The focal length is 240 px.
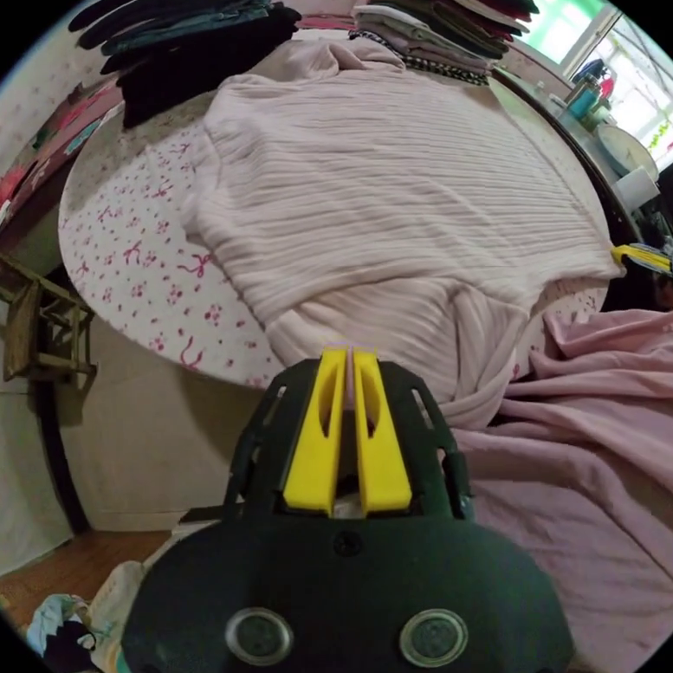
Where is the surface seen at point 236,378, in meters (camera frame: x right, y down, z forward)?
(-0.082, 0.032, 0.186)

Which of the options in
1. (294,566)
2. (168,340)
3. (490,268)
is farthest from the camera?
(490,268)

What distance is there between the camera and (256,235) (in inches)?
7.84

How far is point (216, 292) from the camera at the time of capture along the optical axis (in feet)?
0.661

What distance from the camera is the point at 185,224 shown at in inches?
8.51

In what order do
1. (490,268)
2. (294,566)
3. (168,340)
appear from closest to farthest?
(294,566), (168,340), (490,268)

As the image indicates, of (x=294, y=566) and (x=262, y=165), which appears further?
(x=262, y=165)

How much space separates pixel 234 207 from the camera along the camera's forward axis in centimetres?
20.4

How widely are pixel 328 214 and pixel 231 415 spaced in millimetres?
938

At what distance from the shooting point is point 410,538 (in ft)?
0.138

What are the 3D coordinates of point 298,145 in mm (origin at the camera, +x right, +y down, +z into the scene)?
(-48, -231, 242)

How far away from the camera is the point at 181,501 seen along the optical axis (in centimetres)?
80.5

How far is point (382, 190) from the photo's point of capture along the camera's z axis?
0.238 meters

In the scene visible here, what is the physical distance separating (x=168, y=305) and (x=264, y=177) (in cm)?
15.3

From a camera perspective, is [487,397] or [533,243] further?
[533,243]

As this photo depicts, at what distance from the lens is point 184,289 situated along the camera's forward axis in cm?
20.0

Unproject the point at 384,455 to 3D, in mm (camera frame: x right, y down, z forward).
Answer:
(15, 37, 69)

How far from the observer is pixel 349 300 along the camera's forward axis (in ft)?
0.680

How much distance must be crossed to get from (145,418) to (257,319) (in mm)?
1102

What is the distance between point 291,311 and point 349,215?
11.1 centimetres

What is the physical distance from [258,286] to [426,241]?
167 mm

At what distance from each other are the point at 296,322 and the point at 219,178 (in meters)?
0.191

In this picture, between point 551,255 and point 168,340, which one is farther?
point 551,255
